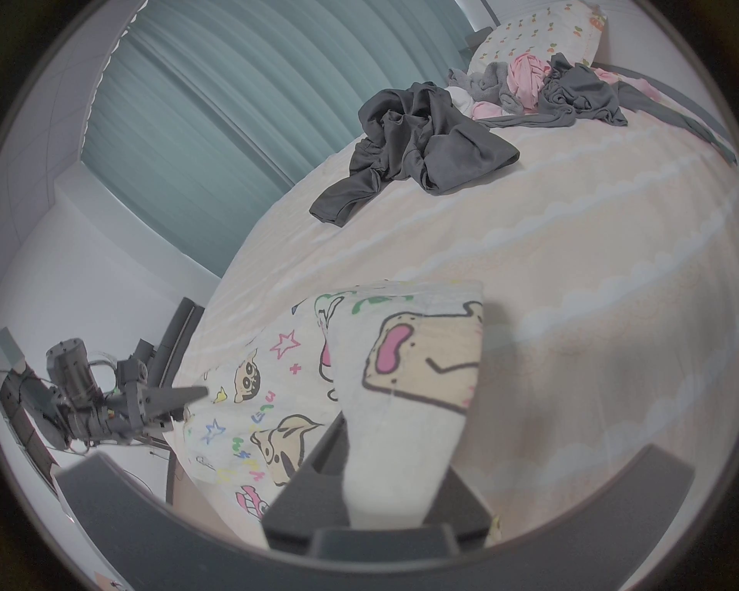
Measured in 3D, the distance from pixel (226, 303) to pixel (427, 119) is 27.5 inches.
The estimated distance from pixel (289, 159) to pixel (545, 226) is 64.2 inches.
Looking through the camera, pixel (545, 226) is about 4.5 inches away.
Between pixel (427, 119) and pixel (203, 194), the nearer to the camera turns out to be pixel (427, 119).
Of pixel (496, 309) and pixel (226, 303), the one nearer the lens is pixel (496, 309).
